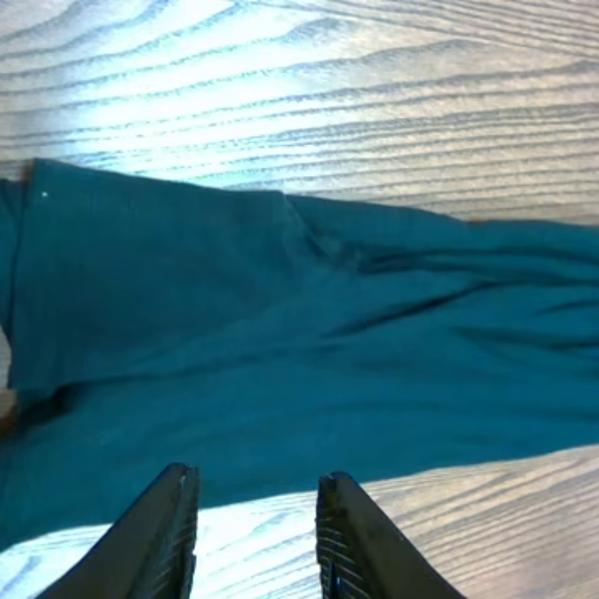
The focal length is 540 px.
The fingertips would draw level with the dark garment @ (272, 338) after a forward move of 7.0 inches.
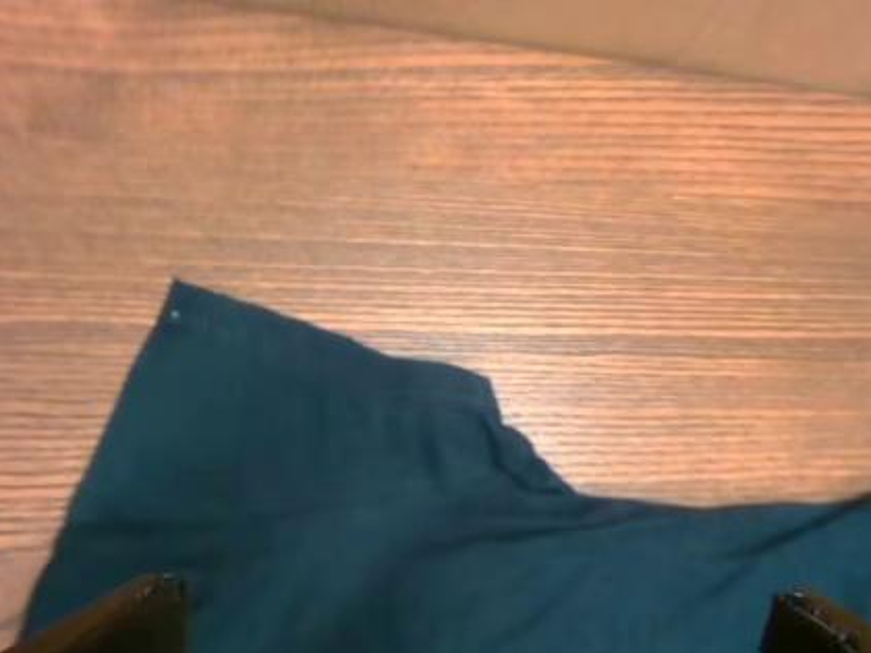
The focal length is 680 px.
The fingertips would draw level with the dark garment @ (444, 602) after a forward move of 5.3 inches.
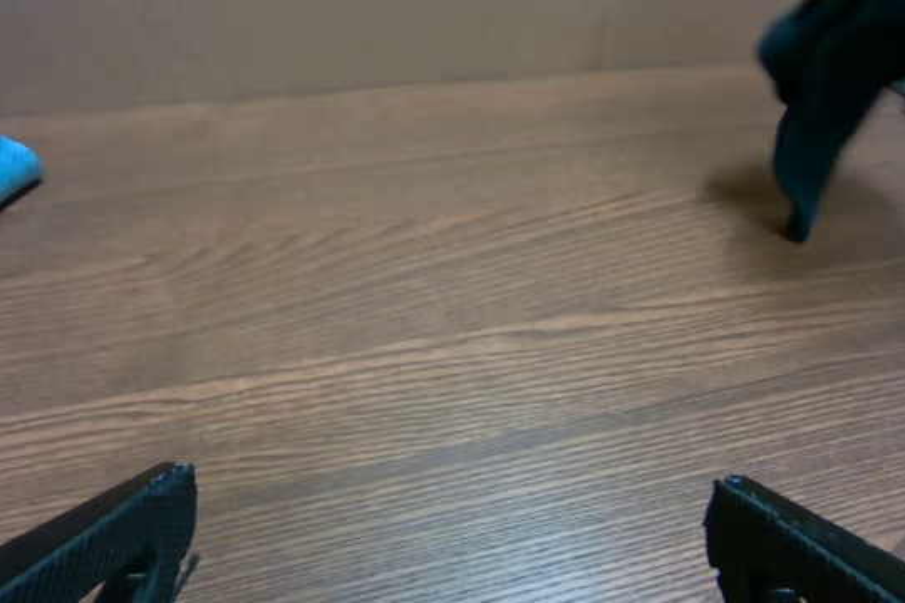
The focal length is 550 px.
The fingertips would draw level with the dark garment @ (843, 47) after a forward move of 11.5 inches.
